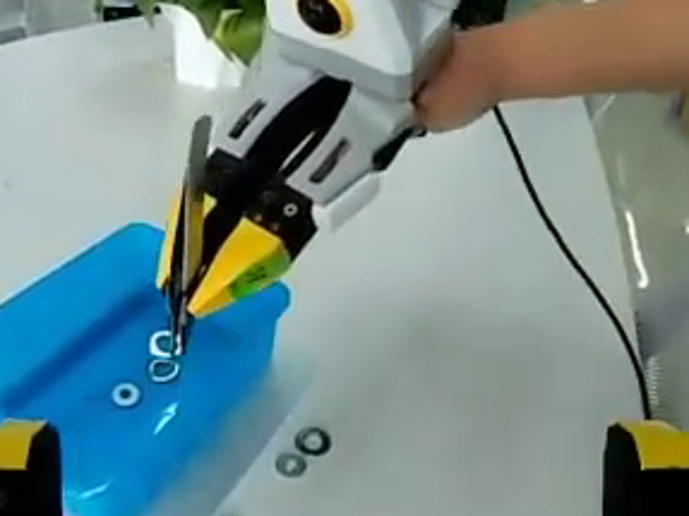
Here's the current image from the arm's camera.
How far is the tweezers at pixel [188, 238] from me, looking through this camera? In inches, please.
8.1
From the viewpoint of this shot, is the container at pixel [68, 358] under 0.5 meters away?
Yes
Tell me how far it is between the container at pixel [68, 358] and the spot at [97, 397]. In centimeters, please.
3.5
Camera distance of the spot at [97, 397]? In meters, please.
0.252
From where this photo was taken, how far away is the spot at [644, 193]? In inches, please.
109.2
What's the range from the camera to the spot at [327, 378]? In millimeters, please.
302
